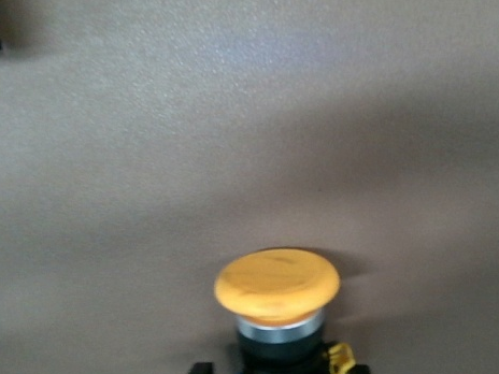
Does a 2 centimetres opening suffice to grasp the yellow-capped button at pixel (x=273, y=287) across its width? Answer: no
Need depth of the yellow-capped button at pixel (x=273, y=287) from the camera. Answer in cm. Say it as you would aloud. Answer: twelve centimetres
